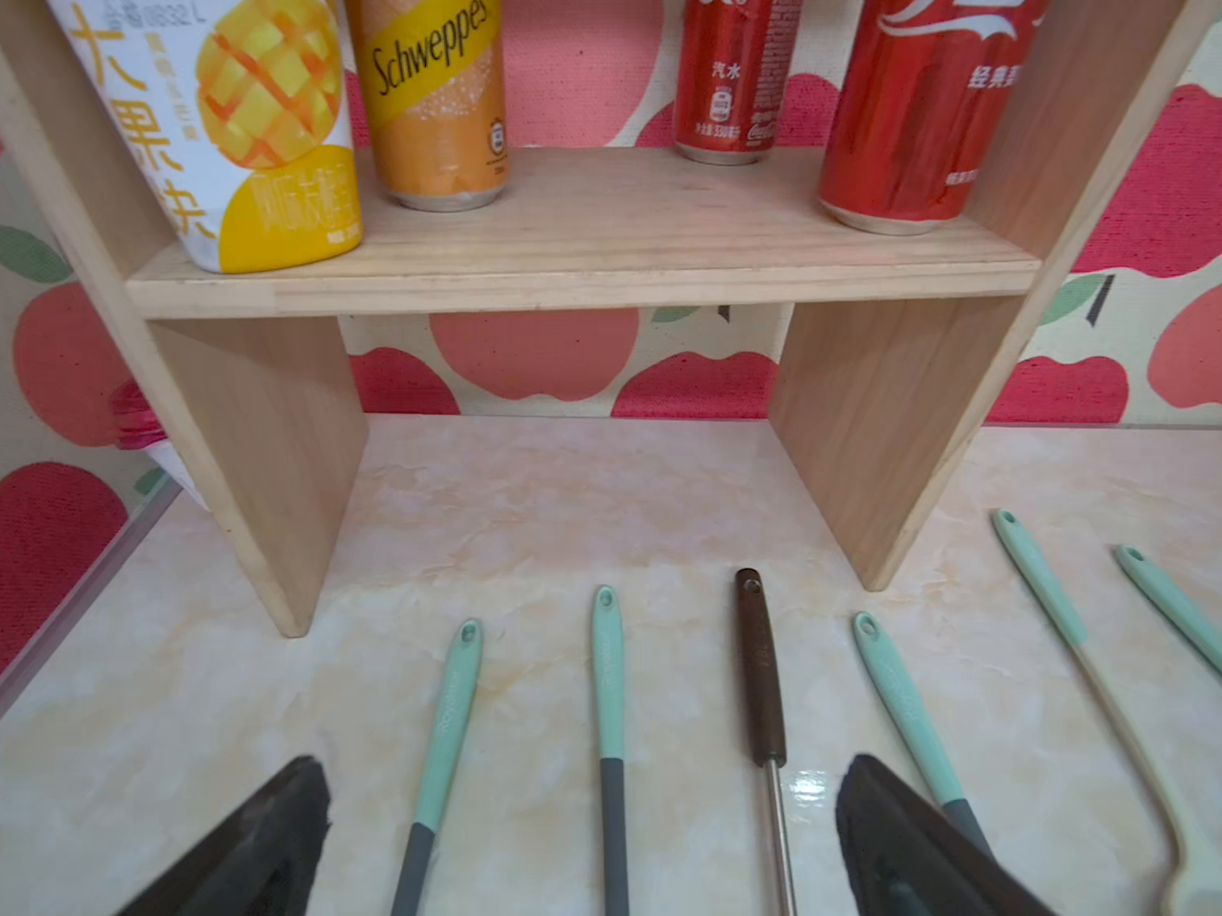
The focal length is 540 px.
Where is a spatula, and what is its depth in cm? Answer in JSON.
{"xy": [1207, 895], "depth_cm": 25.1}
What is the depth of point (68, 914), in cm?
23.8
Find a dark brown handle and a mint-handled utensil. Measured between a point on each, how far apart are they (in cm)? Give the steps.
Dark brown handle: at (756, 643), depth ≈ 32.0 cm
Mint-handled utensil: at (460, 673), depth ≈ 31.1 cm
Gap across the image ≈ 17.3 cm
Depth gap = 32.0 − 31.1 = 0.9 cm
Straight-line distance = √(gap across the image² + depth gap²) = √(17.3² + 0.9²) = 17.3 cm
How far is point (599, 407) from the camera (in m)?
0.536
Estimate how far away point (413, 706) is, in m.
0.309
